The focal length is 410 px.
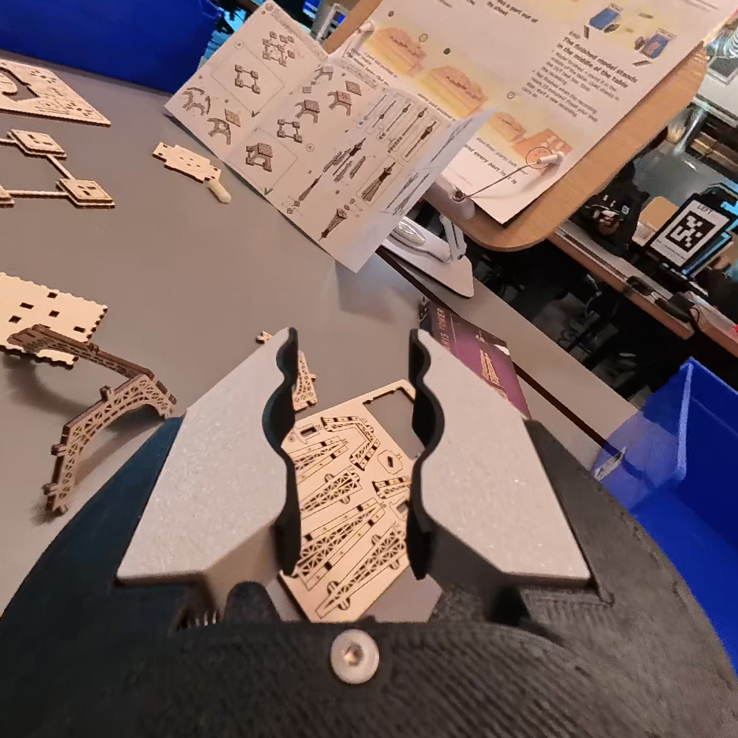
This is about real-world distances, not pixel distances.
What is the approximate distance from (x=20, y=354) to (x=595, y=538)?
0.705ft

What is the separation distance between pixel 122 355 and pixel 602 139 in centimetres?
40.9

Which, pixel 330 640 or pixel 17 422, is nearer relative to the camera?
pixel 330 640

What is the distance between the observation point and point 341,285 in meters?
0.369

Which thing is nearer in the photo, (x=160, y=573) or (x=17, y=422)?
(x=160, y=573)

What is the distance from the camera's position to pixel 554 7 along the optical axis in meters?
0.390

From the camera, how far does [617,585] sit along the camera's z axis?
62mm

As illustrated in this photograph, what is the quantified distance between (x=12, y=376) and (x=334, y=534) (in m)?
0.150

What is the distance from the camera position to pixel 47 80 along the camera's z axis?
0.354 meters

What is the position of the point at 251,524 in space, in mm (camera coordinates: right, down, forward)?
(-20, 26, 68)

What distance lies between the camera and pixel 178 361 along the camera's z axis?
0.213 m

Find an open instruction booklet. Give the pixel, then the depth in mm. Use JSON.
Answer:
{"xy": [314, 126], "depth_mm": 416}

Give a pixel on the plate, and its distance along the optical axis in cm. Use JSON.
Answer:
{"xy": [21, 308], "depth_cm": 18.4}

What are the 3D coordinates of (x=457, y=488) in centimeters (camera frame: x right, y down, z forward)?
(1.6, 2.2, 7.6)

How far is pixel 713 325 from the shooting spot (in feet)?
4.429

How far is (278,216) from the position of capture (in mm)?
402

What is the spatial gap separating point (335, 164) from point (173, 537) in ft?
1.336

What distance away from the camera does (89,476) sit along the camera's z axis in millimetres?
152
